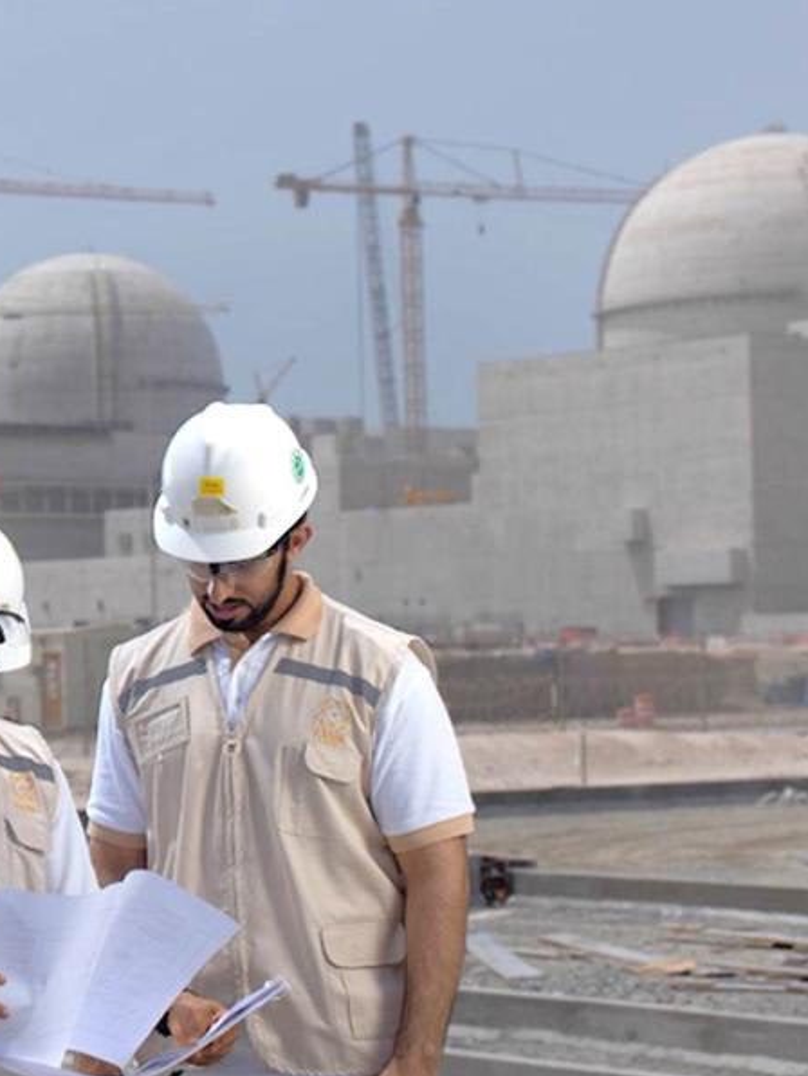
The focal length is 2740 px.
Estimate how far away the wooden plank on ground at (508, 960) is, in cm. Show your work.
Endpoints: (469, 935), (533, 980)
True size ≈ 40.5 cm
Size in the image = √((533 − 469)² + (980 − 935)²) = 78 px
Distance from the camera = focal length × true size ÷ size in the image = 2740 × 40.5 ÷ 78 = 1422.7 cm
